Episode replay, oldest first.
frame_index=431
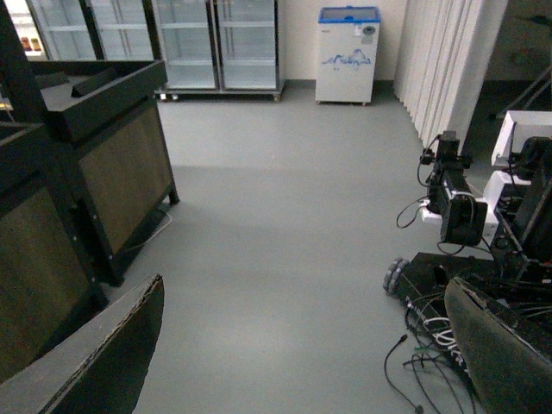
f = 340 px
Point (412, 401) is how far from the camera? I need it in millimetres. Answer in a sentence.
That's 884 mm.
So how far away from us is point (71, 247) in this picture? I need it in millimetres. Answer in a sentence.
I'd estimate 1047 mm.
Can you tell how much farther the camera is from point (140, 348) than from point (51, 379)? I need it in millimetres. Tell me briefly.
23 mm behind.
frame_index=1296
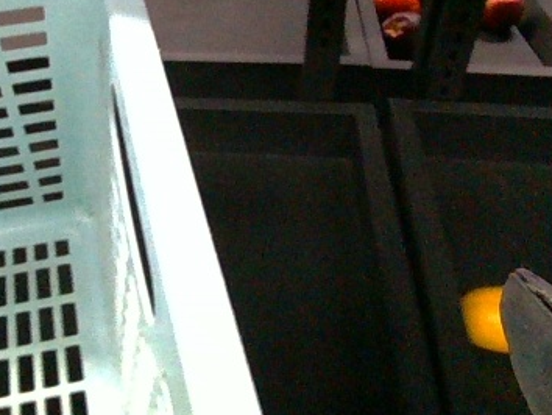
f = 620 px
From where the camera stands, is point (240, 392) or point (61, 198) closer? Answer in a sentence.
It's point (240, 392).
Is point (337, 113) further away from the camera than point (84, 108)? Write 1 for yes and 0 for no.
1
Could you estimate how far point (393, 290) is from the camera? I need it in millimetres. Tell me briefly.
595 mm or so.
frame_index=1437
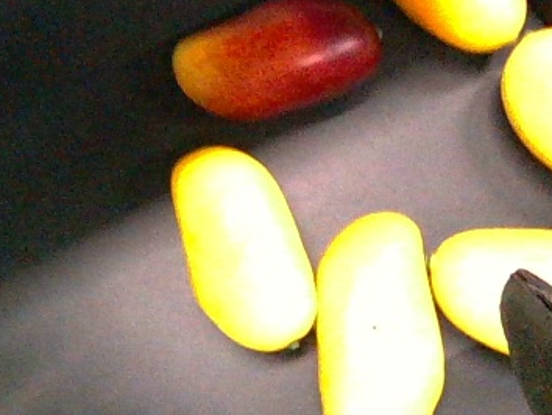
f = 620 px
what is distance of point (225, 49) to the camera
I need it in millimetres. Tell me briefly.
354 mm from the camera.
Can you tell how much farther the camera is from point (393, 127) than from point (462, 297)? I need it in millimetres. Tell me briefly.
Roughly 54 mm farther from the camera.
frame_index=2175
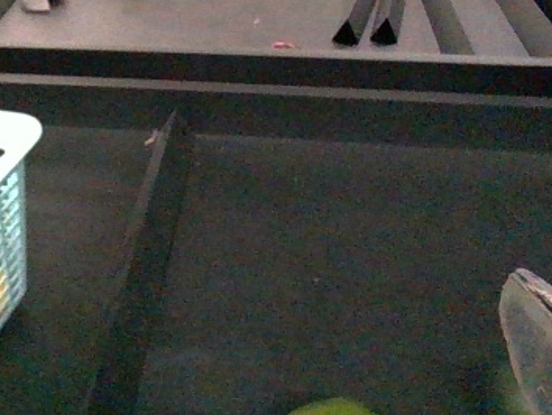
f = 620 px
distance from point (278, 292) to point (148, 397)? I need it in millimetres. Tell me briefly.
Straight line: 174 mm.
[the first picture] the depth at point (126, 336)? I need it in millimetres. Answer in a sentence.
Its depth is about 78 mm.
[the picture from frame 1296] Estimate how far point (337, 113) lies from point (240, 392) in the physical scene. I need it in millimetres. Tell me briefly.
Somewhere around 644 mm.
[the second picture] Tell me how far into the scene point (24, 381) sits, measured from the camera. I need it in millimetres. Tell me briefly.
Estimated at 356 mm.
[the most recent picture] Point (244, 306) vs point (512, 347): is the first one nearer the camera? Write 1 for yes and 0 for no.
0
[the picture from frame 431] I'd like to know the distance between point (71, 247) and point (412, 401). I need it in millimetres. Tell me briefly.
approx 1069 mm
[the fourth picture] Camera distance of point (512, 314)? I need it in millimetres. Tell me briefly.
Roughly 104 mm from the viewpoint.
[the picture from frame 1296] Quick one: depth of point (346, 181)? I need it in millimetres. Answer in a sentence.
It's about 761 mm away.
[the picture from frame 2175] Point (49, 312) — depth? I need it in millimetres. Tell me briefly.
Depth: 604 mm.
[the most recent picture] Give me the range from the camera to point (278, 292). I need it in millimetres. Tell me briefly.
Approximately 652 mm.
